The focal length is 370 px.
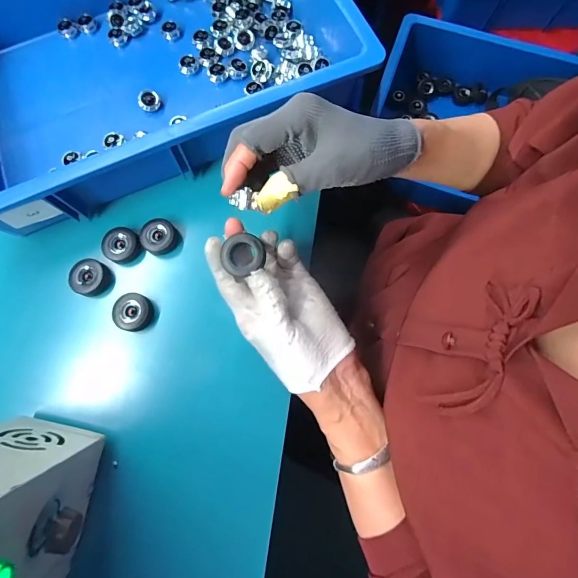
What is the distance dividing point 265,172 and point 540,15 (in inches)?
30.36

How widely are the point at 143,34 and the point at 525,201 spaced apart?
1.568 ft

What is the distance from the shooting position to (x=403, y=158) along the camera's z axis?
0.978ft

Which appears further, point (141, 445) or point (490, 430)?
point (141, 445)

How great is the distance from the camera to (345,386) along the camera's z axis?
34.1 cm

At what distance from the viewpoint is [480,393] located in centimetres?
24.9

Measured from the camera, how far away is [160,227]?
382 millimetres

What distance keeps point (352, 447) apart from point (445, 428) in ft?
0.32

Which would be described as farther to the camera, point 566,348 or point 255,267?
point 255,267

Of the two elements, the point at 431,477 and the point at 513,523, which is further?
the point at 431,477

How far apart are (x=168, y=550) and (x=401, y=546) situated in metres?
0.24

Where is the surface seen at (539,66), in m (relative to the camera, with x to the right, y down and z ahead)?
(0.415, -0.374, 0.606)

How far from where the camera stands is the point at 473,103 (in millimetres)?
672

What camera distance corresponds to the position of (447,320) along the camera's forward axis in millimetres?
308

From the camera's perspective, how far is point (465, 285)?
305mm

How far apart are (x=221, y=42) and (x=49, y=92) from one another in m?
0.23

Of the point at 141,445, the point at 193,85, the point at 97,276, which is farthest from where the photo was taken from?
the point at 141,445

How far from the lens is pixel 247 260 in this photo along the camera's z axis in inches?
13.05

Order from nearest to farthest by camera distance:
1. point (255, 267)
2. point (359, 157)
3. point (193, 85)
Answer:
point (359, 157)
point (255, 267)
point (193, 85)

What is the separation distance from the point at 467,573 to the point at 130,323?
0.31 metres

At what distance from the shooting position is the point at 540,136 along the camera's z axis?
1.005 ft

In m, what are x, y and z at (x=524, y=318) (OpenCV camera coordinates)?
(0.139, 0.015, 0.239)

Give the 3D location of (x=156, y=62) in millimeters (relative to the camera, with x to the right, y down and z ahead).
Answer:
(-172, -292, 427)
